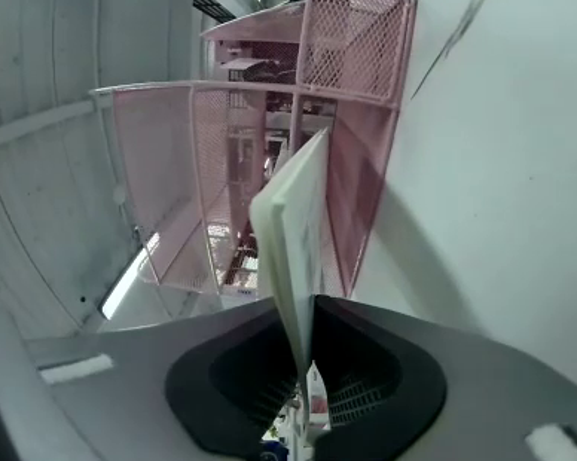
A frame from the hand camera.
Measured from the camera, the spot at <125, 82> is 1.98 m away.
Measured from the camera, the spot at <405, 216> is 0.15 m away.
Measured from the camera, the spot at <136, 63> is 2.01 m away.
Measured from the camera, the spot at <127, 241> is 2.66 m away.
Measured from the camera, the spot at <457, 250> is 0.09 m away.
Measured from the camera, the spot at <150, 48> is 2.13 m away.
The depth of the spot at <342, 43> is 0.12 m.
